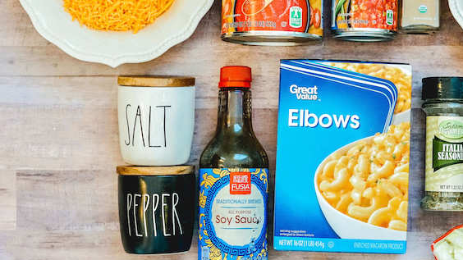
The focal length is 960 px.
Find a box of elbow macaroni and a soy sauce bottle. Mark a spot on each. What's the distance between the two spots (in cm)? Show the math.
Box of elbow macaroni: pixel (342, 157), depth ~ 94.3 cm
Soy sauce bottle: pixel (232, 192), depth ~ 90.6 cm
Difference across the image ~ 10.8 cm
Depth difference = 94.3 - 90.6 = 3.7 cm
Distance = sqrt(difference across the image**2 + depth difference**2) = sqrt(10.8**2 + 3.7**2) = 11.4 cm
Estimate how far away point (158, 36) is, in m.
0.941
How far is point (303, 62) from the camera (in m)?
0.943
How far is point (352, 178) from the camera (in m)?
0.939
